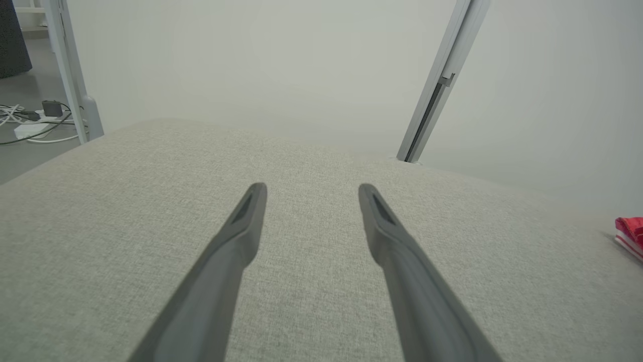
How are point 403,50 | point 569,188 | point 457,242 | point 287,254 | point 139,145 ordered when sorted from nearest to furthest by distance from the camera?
1. point 287,254
2. point 457,242
3. point 139,145
4. point 403,50
5. point 569,188

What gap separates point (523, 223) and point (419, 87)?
44.1 centimetres

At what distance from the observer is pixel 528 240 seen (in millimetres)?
291

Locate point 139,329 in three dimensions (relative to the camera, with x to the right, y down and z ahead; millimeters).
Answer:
(-115, 100, 150)

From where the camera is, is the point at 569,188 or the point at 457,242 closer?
the point at 457,242

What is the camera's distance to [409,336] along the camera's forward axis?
0.197ft

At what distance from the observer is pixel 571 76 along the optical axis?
1.959 feet

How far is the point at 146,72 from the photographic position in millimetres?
703

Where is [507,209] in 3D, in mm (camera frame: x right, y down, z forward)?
(268, 53, 347)

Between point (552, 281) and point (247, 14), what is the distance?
75.0cm

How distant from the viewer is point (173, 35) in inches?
25.41

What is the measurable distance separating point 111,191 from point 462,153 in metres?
0.814

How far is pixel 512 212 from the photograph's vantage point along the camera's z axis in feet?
1.115

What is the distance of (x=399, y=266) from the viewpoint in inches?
2.71

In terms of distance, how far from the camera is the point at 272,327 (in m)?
0.165

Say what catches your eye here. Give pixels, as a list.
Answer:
- garment (631,234)

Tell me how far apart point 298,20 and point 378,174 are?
1.522 ft

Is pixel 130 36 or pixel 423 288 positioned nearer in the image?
pixel 423 288
